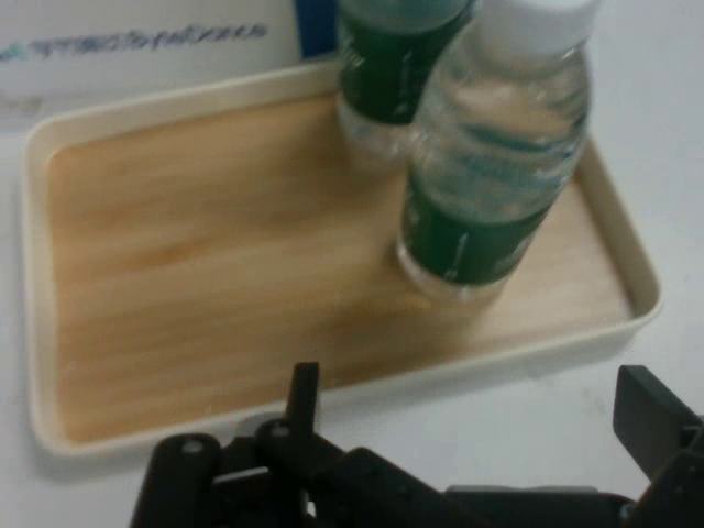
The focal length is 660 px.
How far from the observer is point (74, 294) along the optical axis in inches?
13.15

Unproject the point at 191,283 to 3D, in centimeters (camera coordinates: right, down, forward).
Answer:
(-8.1, 1.0, 33.5)

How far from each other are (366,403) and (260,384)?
0.167 ft

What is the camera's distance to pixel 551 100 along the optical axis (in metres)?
0.198

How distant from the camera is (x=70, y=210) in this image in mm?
354

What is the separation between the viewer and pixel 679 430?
0.143 metres

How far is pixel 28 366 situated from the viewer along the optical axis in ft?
1.000

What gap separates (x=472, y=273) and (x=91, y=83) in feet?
0.808

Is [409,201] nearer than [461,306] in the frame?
Yes

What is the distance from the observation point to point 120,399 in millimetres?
311

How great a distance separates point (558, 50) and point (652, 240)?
19.7cm

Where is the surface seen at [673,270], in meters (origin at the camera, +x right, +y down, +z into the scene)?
(0.161, 0.003, 0.337)

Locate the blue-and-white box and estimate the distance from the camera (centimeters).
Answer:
(144, 45), 36.3 centimeters

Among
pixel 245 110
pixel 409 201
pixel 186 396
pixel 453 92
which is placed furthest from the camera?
pixel 245 110

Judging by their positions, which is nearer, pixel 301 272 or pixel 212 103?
pixel 301 272

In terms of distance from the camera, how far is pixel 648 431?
157 mm

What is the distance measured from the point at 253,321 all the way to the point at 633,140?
0.754 feet

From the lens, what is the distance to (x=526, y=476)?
29.6 centimetres
